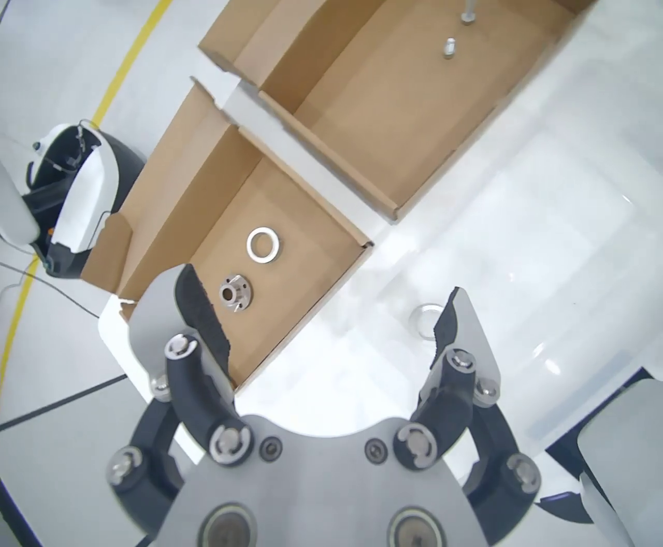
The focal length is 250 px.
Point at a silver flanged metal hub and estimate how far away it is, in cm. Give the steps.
Pixel: (235, 293)
Endpoints: (226, 307), (246, 279)
Size in pixels = sqrt((246 - 226)**2 + (307 - 279)**2) = 34 px
Actual size ~ 5.0 cm
Distance from the camera = focal length * actual size / size in pixels = 250 * 5.0 / 34 = 36.8 cm
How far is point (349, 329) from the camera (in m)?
0.329
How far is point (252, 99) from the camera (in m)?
0.353
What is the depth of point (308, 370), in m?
0.350
